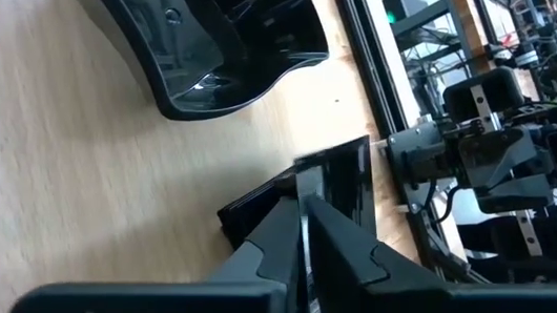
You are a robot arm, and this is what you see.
Which is the far one, the spot at (189, 192) or the spot at (350, 129)?

the spot at (350, 129)

Distance of the spot at (388, 272) from the lens? No need to be exact. Write numbers in words.

six centimetres

closest to cam between the spot at (383, 103) and the spot at (89, 132)?

the spot at (89, 132)

For this image, is the spot at (439, 230) less than 20 centimetres away from the camera? (yes/no)

no

Looking at this photo, what's the depth of the spot at (390, 236)? No need to be exact. Write numbers in words.

fifty-one centimetres

